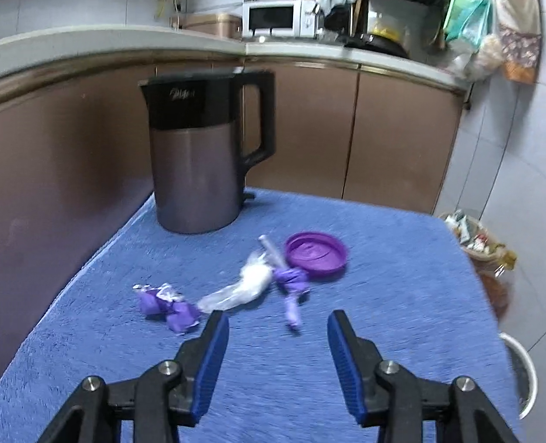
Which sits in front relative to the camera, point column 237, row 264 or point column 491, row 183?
point column 237, row 264

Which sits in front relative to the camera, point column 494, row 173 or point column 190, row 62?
point column 190, row 62

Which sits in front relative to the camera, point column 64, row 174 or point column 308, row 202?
point column 64, row 174

